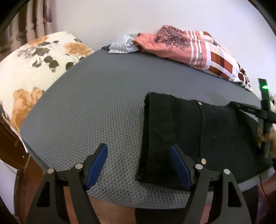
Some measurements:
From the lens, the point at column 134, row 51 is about 46.2 cm away.
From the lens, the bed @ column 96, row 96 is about 24.5 cm away.
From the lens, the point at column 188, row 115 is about 16.6 cm away.
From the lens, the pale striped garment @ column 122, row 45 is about 42.9 cm away.
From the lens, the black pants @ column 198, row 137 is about 15.1 cm away.
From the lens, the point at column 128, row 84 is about 28.5 cm away.
